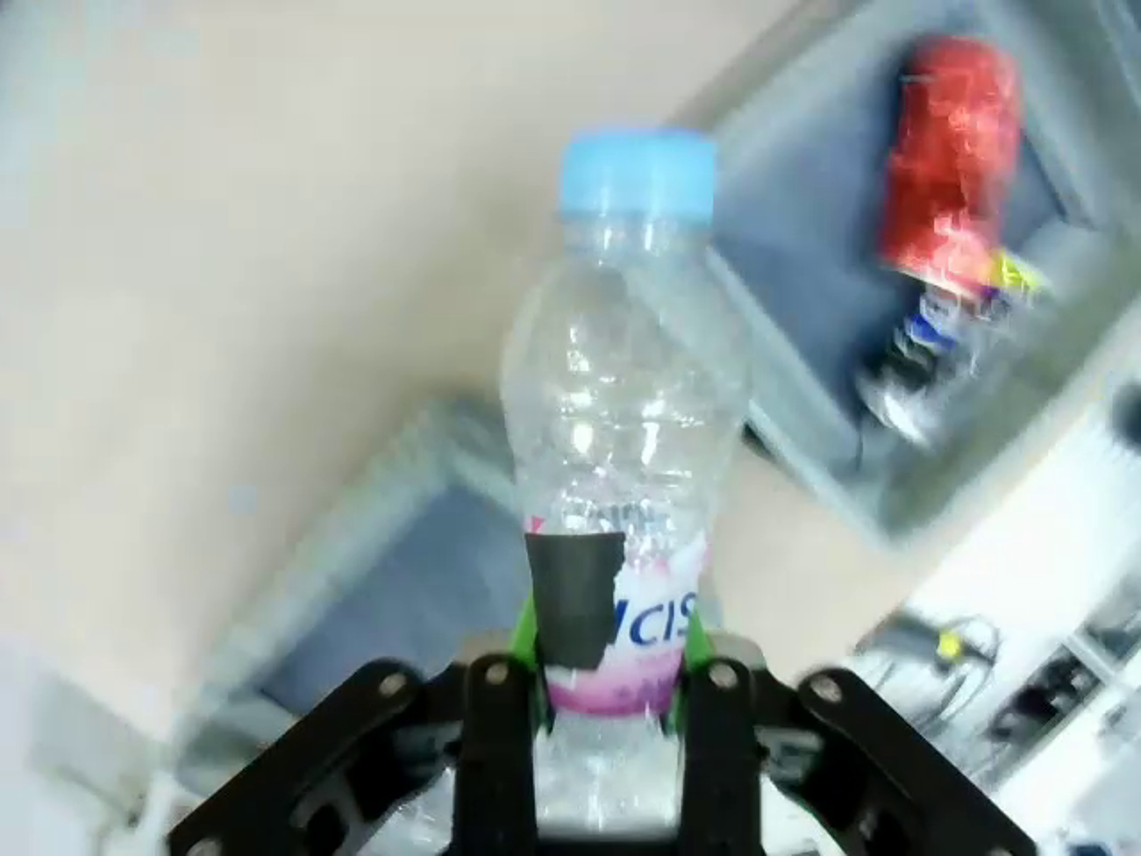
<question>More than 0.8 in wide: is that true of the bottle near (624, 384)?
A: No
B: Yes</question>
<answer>B</answer>
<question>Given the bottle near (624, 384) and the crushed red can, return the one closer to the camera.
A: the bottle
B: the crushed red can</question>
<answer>A</answer>
